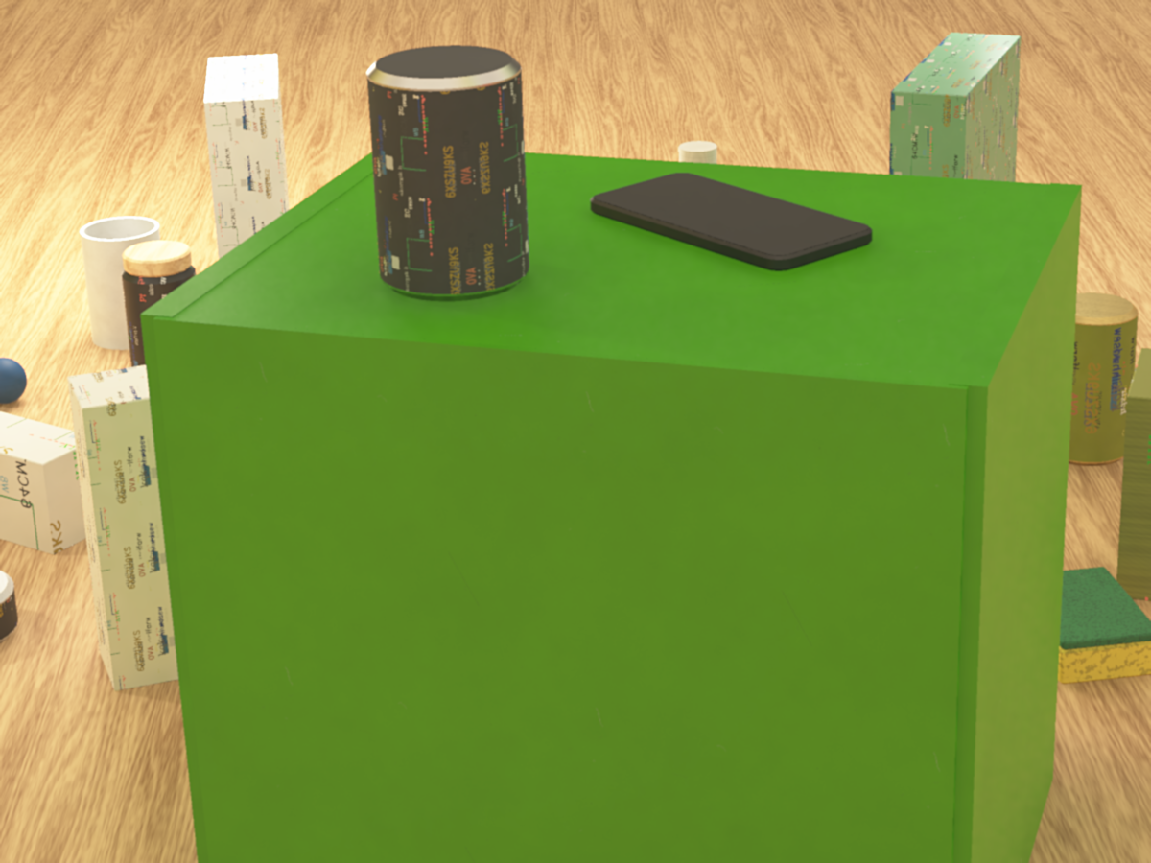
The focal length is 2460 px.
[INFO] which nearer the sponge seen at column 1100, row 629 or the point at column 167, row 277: the sponge seen at column 1100, row 629
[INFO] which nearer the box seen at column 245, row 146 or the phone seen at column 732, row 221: the phone
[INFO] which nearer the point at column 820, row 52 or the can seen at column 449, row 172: the can seen at column 449, row 172
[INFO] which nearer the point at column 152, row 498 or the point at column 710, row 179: the point at column 710, row 179
